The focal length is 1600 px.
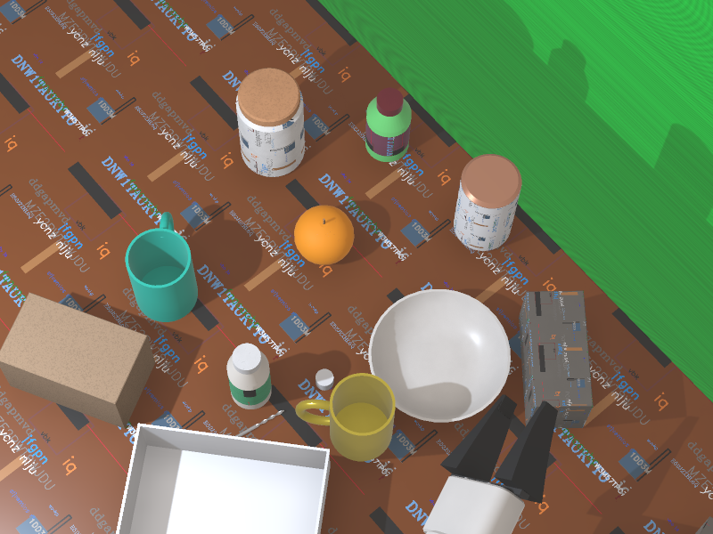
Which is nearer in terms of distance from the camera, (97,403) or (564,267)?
(97,403)

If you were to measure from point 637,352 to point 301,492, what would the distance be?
406mm

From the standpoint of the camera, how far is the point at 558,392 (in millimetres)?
1686

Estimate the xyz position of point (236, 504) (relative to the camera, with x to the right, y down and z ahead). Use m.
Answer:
(-0.128, 0.253, 1.709)

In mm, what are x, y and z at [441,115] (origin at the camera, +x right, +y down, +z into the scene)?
(136, -242, 2558)

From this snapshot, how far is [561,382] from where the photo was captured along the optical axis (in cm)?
169.1

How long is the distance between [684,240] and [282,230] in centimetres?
60.8

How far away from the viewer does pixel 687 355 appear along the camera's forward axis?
7.787ft

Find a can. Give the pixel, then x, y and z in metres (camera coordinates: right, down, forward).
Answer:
[487, 202], at (0.140, -0.069, 1.723)

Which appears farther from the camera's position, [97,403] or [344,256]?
[344,256]

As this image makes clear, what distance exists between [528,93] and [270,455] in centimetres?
78.1

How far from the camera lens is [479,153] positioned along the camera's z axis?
253.2 cm

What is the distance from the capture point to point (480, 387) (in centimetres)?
175.6

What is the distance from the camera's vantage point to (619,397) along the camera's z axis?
1766 mm

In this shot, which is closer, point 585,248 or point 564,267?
point 564,267

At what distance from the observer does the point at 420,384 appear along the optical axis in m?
1.765

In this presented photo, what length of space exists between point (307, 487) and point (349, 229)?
0.291 meters

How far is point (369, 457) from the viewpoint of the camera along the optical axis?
172.2cm
